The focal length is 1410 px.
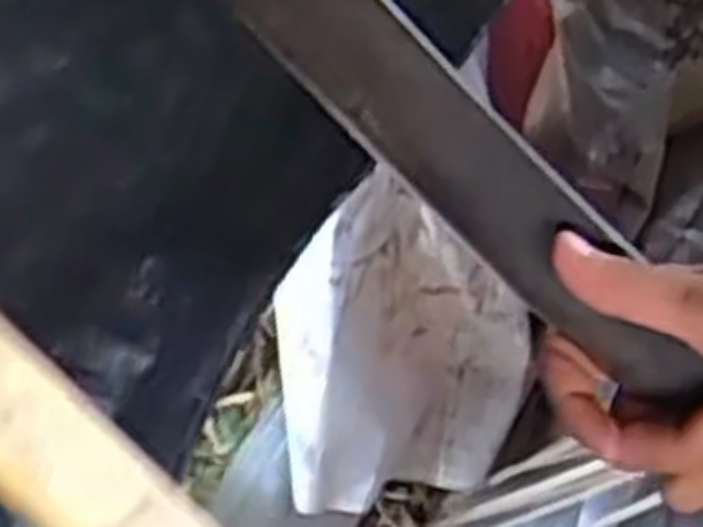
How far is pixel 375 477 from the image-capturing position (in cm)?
126.8

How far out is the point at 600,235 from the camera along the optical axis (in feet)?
1.33

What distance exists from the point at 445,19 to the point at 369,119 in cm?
58.2

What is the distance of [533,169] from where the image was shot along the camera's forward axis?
403 millimetres

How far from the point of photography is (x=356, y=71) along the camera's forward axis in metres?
0.40

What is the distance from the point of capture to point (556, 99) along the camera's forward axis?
4.404ft

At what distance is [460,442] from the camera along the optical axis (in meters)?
1.28

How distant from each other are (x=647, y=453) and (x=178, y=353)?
0.47 meters

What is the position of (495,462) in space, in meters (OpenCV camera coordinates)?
(0.133, 0.184, 1.293)

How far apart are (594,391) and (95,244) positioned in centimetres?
43.6

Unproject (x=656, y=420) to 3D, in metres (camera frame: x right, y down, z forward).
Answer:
(0.093, 0.048, 0.423)

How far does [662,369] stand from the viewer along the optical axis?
417 millimetres

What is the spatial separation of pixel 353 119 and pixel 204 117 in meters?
0.43

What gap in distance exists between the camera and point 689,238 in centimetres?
129.3

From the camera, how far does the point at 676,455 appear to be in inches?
16.37

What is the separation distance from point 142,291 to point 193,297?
39 mm

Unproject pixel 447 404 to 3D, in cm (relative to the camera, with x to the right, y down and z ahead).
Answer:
(8.7, 12.8, 127.4)
